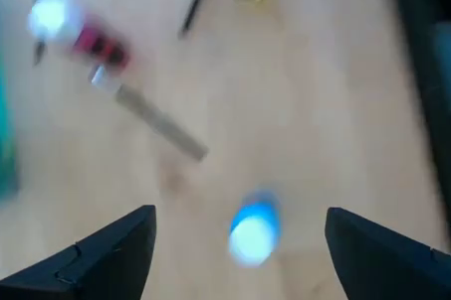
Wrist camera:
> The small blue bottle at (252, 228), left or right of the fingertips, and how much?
0.016 m to the right
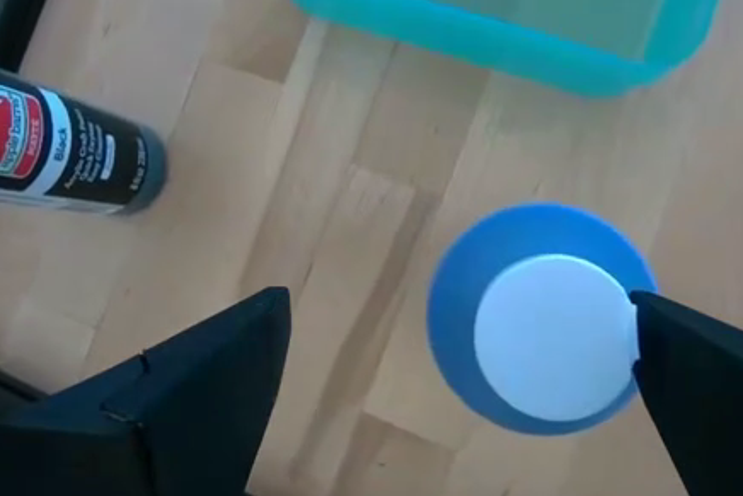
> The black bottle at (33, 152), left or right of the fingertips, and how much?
0.143 m to the left
